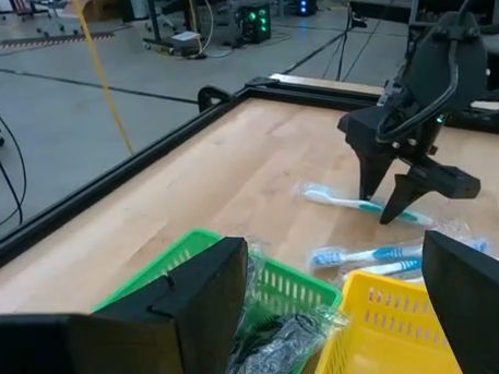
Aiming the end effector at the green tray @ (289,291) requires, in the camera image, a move down.
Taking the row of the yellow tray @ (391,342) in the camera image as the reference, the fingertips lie above it.
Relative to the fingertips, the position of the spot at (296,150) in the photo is higher.
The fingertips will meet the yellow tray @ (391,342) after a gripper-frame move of 6.4cm to the right, 16.9cm down and 13.0cm forward.
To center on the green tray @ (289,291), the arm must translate left.
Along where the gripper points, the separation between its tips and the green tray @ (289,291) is 14.1cm.
